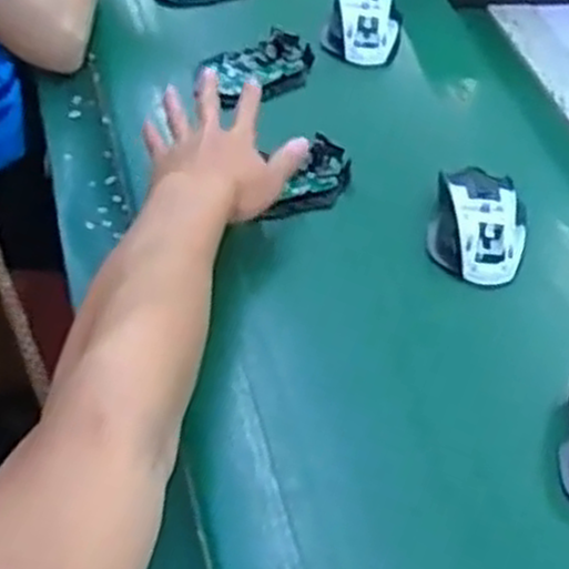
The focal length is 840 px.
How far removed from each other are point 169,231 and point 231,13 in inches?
17.78

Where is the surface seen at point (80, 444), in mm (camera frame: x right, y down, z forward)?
(-82, 65, 340)

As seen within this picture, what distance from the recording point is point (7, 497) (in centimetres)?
32.4

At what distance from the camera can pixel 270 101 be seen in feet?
2.508

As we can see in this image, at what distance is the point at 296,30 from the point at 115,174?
0.846ft

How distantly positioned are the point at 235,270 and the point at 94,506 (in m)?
0.325

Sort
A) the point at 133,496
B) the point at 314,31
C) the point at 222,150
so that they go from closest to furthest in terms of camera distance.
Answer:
the point at 133,496 → the point at 222,150 → the point at 314,31

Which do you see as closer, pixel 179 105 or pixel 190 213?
pixel 190 213

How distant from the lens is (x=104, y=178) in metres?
0.683

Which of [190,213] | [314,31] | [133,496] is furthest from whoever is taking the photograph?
[314,31]

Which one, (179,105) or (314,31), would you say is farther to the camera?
(314,31)

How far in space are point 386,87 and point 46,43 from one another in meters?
0.300

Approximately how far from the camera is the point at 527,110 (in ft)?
2.564

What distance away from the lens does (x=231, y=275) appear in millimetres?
631

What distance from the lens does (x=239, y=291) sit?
622 mm

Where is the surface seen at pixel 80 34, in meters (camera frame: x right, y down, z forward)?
(-0.174, -0.212, 0.761)

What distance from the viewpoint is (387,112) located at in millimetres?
773

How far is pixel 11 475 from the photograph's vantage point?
333mm

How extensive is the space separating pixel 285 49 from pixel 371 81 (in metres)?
0.084

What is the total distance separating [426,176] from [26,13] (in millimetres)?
354

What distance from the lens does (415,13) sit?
87.3 centimetres

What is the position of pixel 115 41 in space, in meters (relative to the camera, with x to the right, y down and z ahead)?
(-0.159, -0.228, 0.839)

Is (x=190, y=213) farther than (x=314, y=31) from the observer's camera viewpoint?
No
